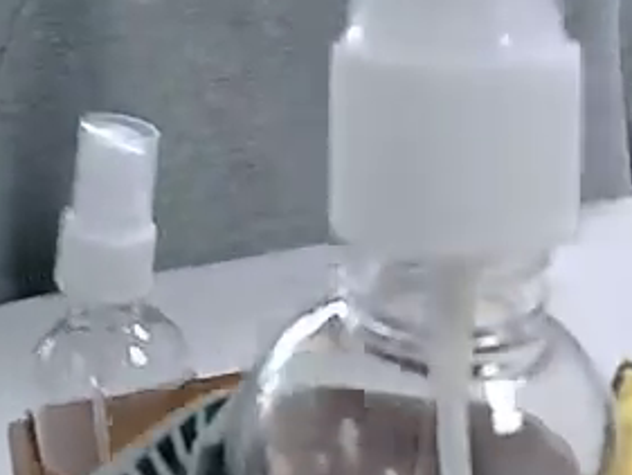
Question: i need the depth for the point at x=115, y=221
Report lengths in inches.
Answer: 9.3 inches

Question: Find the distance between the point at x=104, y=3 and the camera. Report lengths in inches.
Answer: 17.2 inches

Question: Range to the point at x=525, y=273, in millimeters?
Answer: 96 millimeters

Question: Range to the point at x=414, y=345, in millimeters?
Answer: 97 millimeters

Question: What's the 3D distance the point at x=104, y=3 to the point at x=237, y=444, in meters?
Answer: 0.357 meters

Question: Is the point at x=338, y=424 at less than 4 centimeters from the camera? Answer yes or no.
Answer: no

